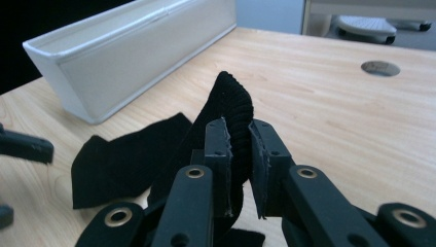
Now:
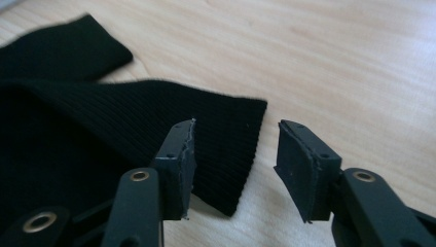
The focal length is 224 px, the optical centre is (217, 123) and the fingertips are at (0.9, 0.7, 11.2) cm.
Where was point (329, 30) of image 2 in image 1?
[357, 123]
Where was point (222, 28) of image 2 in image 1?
[274, 121]
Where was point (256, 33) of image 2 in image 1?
[300, 125]
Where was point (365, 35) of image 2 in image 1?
[388, 127]
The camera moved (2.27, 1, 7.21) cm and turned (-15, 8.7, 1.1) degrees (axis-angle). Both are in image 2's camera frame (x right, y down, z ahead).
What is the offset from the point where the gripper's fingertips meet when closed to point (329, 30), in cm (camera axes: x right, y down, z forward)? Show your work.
Same point in image 1: (357, 123)
Lens distortion: small
Corrected for the turn = (357, 123) rotated by (15, -8.7, -1.1) degrees = (317, 63)
Parallax in y = 63 - 30 = 33 px
Pixels from centre = 63 - 123 = -60 px
Depth = (focal length × move down - pixels from centre × move ahead) / parallax = (224 × 1 - (-60) × 7.21) / 33 = (224 - (-432.6)) / 33 = 656.6 / 33 = 19.9 cm
Right of the camera = (x - centre x) × depth / focal length = (329 - 217) × 19.9 / 224 = 9.9 cm
Down from the camera = (y - centre y) × depth / focal length = (30 - 123) × 19.9 / 224 = -8.3 cm
Offset = (right, down, depth) - fingertips = (9.9, -8.3, 19.9) - (0.9, 0.7, 11.2) = (9.0, -9.0, 8.7) cm
Between the fingers? no
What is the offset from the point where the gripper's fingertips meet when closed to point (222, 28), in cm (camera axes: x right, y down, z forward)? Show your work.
Same point in image 1: (274, 121)
Lens distortion: small
Corrected for the turn = (274, 121) rotated by (15, -8.7, -1.1) degrees = (240, 61)
Parallax in y = 61 - 28 = 33 px
Pixels from centre = 61 - 123 = -62 px
Depth = (focal length × move down - pixels from centre × move ahead) / parallax = (224 × 1 - (-62) × 7.21) / 33 = (224 - (-447.02)) / 33 = 671.02 / 33 = 20.3 cm
Right of the camera = (x - centre x) × depth / focal length = (222 - 217) × 20.3 / 224 = 0.5 cm
Down from the camera = (y - centre y) × depth / focal length = (28 - 123) × 20.3 / 224 = -8.6 cm
Offset = (right, down, depth) - fingertips = (0.5, -8.6, 20.3) - (0.9, 0.7, 11.2) = (-0.4, -9.3, 9.1) cm
Between the fingers? no
